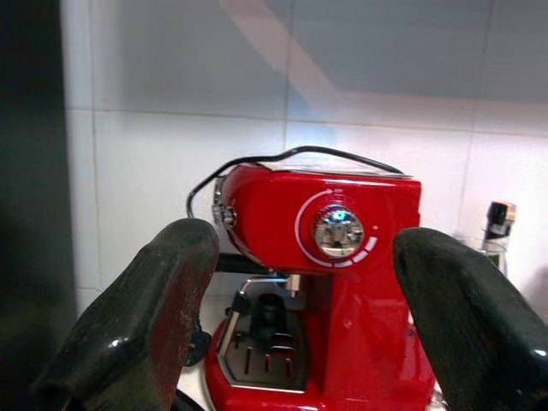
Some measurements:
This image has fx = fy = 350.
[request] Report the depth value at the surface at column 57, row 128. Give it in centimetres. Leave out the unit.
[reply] 46.4
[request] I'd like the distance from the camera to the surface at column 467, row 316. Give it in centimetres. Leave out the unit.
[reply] 6.6
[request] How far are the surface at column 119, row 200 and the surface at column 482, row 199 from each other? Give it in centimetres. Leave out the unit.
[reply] 57.9
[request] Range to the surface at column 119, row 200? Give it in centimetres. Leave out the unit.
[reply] 54.7
